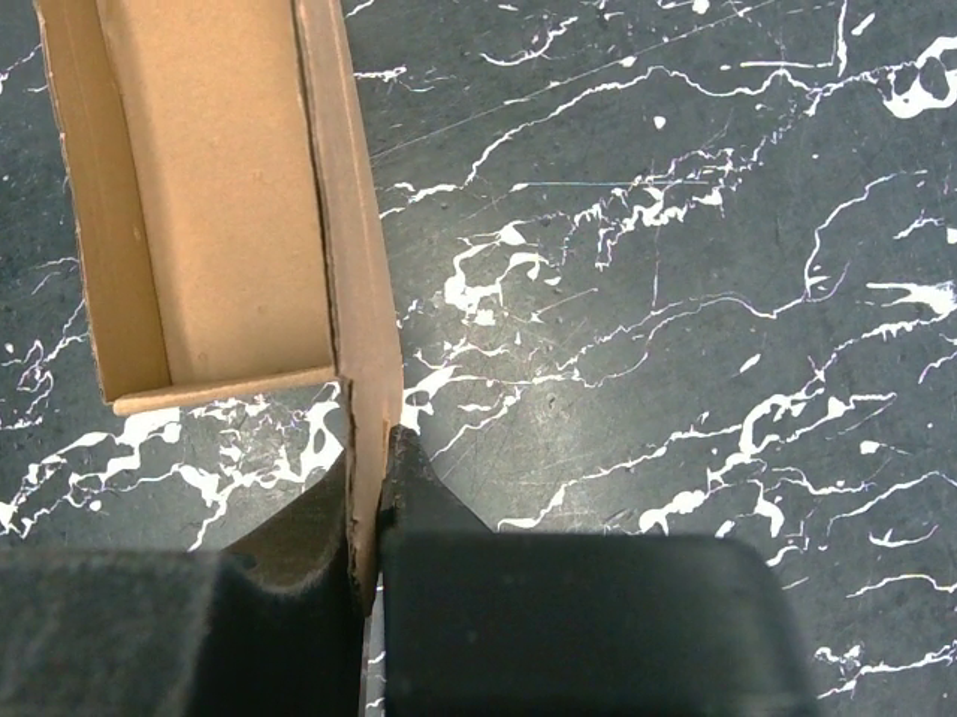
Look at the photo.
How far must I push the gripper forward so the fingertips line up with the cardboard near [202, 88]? 16.4 cm
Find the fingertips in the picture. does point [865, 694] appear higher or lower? Lower
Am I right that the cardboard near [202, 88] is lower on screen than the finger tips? No
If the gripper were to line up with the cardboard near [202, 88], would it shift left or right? Left
